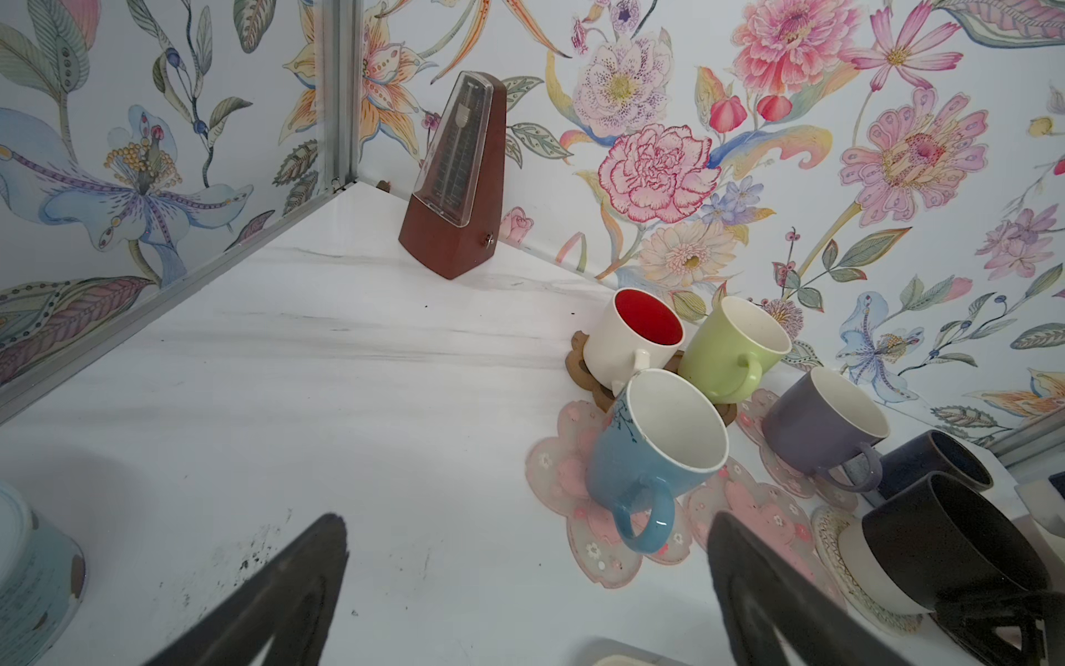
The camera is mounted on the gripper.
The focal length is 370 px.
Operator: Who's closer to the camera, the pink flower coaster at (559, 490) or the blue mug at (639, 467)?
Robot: The blue mug.
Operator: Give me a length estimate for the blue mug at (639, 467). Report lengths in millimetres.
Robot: Somewhere around 115 millimetres.
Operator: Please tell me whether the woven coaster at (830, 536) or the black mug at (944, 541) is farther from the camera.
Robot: The woven coaster is further away.
